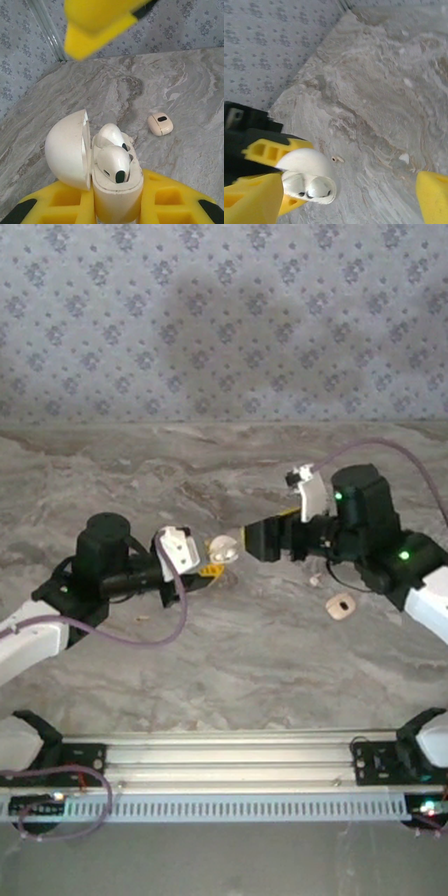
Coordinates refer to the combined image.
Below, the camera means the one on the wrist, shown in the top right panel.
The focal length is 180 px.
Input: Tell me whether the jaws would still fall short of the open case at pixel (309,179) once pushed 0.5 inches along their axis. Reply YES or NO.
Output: YES
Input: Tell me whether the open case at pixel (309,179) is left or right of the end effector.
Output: Going by the photo, left.
